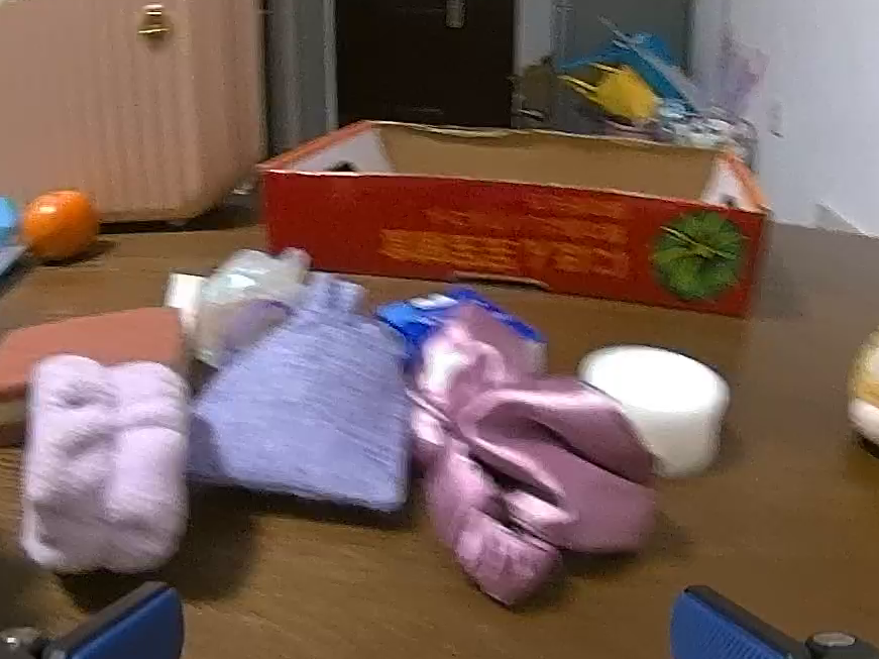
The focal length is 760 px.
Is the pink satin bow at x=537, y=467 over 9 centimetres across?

no

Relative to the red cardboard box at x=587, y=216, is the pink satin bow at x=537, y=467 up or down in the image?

down

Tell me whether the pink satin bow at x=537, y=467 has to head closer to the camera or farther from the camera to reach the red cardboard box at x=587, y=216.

farther

